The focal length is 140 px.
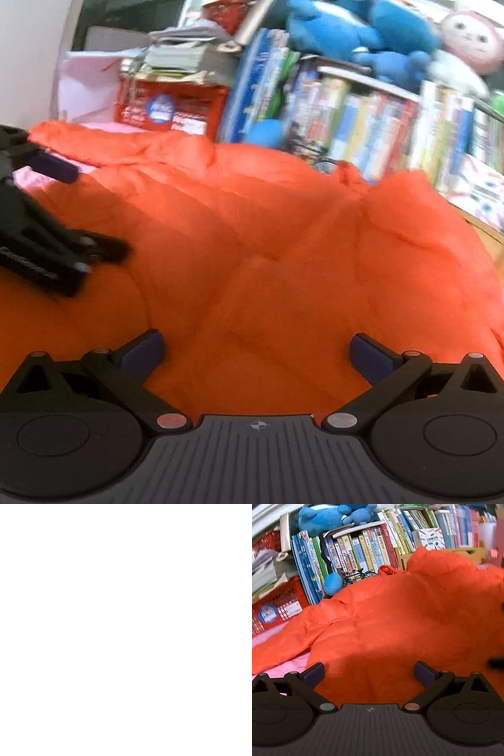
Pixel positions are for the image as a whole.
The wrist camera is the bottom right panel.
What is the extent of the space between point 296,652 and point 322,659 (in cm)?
7.4

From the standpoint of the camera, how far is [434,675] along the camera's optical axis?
0.327 ft

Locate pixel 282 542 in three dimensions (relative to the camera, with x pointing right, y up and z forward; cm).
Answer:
(-31.6, 29.8, 34.4)

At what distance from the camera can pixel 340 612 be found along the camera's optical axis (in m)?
0.30

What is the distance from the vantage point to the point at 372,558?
0.50 metres

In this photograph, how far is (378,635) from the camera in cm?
19.8

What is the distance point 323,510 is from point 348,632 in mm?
464

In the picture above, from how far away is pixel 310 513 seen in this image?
325 millimetres

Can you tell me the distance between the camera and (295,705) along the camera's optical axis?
0.05 m

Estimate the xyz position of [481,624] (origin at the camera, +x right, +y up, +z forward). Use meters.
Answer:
(0.143, 0.006, 0.161)

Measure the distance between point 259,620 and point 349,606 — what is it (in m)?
0.43

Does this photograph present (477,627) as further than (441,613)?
No

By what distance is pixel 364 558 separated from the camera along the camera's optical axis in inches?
19.83

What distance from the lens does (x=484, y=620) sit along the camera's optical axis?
16.7 cm

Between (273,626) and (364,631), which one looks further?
(273,626)

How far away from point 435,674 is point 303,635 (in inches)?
8.88

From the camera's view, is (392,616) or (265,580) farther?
(265,580)

